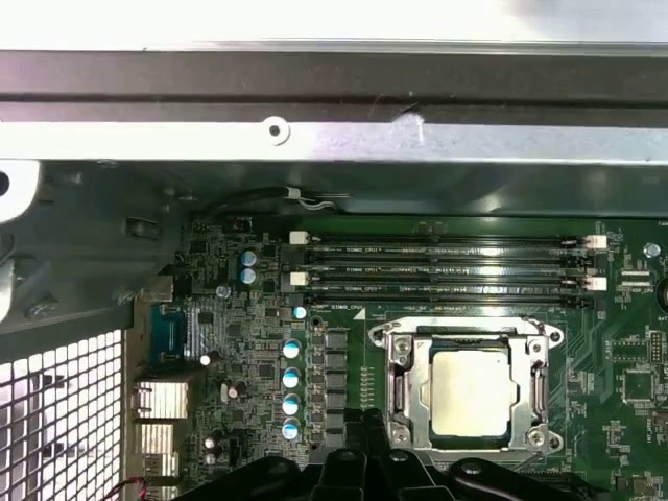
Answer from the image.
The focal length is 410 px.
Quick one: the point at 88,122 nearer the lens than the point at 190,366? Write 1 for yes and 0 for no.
1
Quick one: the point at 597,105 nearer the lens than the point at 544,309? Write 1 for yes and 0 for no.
1
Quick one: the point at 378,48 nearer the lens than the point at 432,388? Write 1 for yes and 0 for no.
1
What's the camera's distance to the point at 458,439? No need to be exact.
It's roughly 21 centimetres from the lens.
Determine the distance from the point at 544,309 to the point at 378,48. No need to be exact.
Estimated: 19 centimetres.
